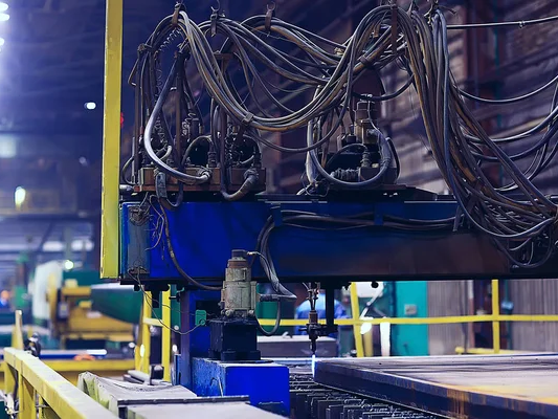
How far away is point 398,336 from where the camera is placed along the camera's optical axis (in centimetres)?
1216

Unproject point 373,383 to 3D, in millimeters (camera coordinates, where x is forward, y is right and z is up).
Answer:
(4112, 386, -715)

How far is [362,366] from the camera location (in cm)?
464

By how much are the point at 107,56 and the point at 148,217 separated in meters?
0.69

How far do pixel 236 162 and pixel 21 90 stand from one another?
71.7ft

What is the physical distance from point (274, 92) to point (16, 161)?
18.3 metres

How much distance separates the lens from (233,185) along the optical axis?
4.18m

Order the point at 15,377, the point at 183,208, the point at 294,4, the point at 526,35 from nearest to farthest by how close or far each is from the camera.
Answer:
the point at 183,208 < the point at 15,377 < the point at 526,35 < the point at 294,4

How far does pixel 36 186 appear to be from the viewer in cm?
3332

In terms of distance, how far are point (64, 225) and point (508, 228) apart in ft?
109

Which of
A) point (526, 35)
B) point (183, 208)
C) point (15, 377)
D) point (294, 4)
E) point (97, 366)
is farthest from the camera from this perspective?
point (294, 4)

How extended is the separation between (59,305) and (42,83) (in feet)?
33.3

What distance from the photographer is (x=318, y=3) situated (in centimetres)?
1511

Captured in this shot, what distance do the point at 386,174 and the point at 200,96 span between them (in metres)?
1.11

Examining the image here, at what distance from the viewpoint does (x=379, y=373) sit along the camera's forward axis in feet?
13.3

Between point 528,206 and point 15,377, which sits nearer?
point 528,206

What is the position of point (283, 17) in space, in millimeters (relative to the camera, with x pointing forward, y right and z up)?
(15781, 66, 3021)

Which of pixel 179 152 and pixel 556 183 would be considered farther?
pixel 556 183

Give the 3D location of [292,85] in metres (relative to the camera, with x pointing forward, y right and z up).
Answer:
(17.14, 0.23, 2.12)

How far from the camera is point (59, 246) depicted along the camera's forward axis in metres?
39.6

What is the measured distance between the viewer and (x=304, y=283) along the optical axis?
451 cm

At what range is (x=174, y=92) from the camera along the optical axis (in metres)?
4.97

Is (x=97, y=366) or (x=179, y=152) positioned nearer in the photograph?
(x=179, y=152)
